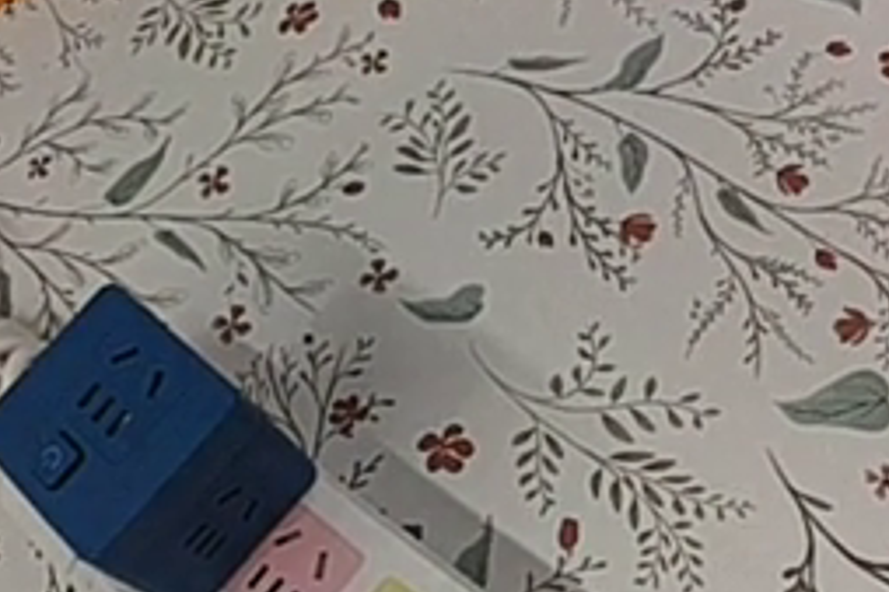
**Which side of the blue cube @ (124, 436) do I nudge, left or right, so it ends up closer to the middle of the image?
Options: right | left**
left

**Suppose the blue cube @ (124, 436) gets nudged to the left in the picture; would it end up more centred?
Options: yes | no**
no

